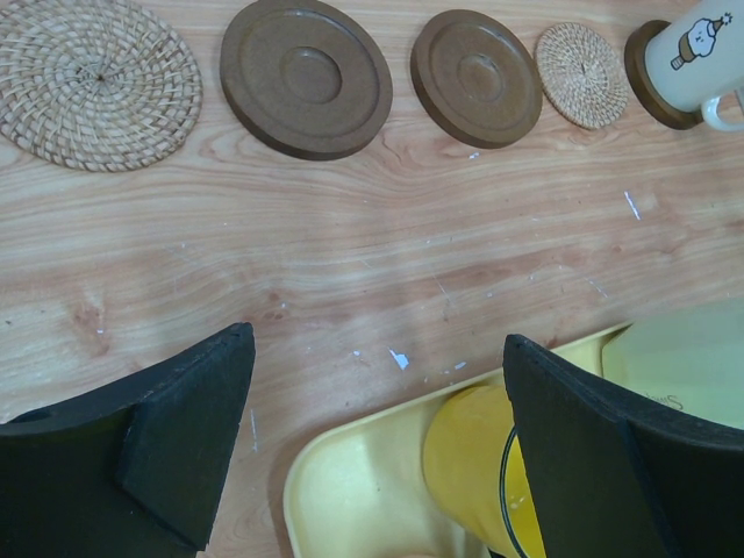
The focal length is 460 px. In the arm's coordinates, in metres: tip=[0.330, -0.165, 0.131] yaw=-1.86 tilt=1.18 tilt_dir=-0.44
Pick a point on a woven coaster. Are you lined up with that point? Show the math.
Woven coaster: at (582, 72)
Going straight down, the gripper lands at: (305, 368)
Offset right in the image ≈ 0.218 m
Offset up in the image ≈ 0.259 m
Image right, in the arm's axes = (cos(yaw), sin(yaw)) = (cos(-1.86), sin(-1.86)) = (-0.285, -0.958)
Image up, in the arm's axes = (-sin(yaw), cos(yaw)) = (0.958, -0.285)
Move = offset right * image right + offset up * image up = 0.218 * (-0.285, -0.958) + 0.259 * (0.958, -0.285) = (0.186, -0.283) m
Target = tip + move = (0.330, -0.165) + (0.186, -0.283) = (0.516, -0.448) m
Length of the move = sqrt(0.186^2 + (-0.283)^2) = 0.339 m
Lined up (within 0.02 m)? 0.339 >= 0.02, so no
